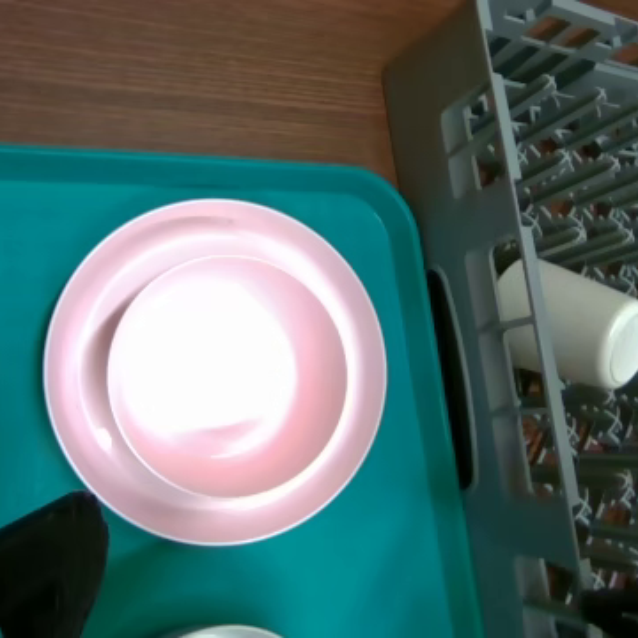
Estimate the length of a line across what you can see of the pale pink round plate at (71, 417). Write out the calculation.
True size ~ 18.3 cm
Edges: (92, 249), (336, 493)
Size in pixels = sqrt((336 - 92)**2 + (493 - 249)**2) = 345 px
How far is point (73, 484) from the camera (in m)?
0.281
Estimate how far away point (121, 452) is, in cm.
28.1
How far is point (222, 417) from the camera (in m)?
0.316
